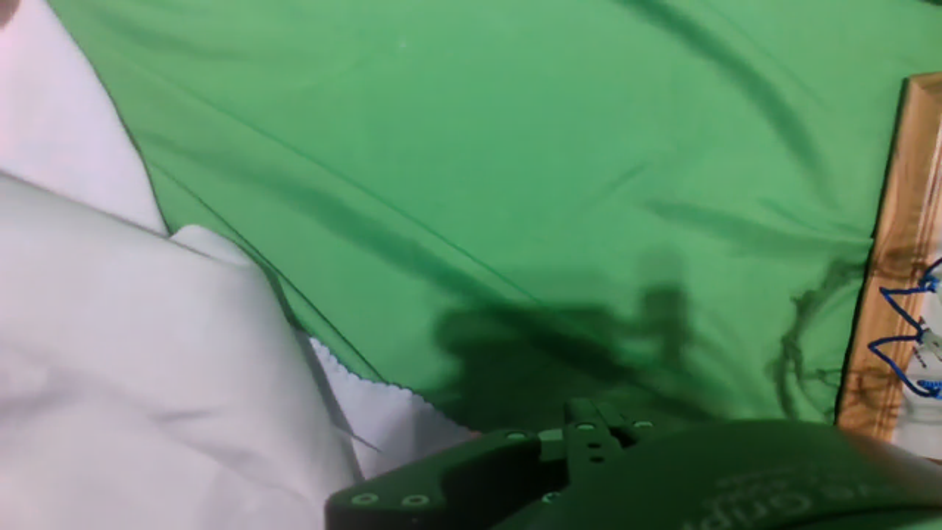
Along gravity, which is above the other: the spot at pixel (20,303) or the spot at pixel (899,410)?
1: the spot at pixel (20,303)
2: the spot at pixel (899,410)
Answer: 1
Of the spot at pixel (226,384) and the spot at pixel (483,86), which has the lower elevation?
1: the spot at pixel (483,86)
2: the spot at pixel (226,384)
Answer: 1
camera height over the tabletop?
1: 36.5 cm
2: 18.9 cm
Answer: 1
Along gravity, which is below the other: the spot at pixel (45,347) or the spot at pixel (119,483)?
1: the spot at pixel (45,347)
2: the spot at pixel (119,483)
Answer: 2
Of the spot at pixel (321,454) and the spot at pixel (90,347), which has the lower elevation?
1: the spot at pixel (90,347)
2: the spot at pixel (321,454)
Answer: 2
